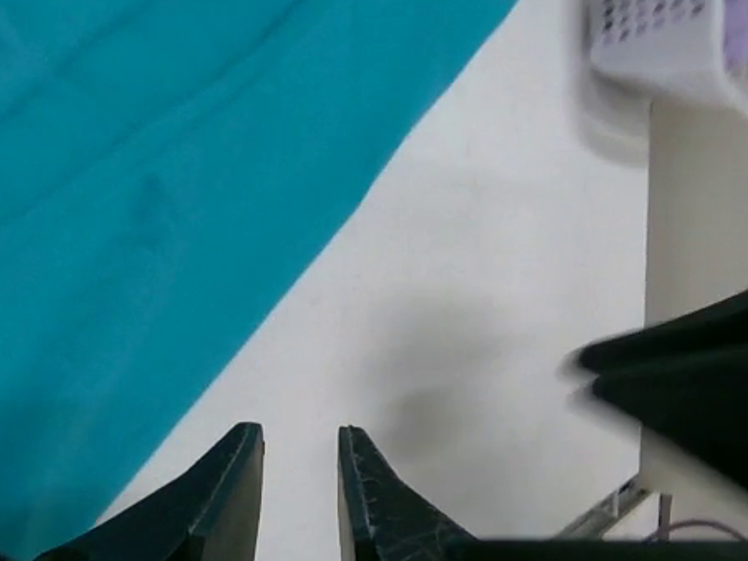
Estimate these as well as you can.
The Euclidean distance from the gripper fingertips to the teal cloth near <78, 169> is 128 millimeters.
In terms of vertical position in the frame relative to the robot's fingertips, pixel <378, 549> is further down.
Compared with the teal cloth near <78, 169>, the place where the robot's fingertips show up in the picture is lower.
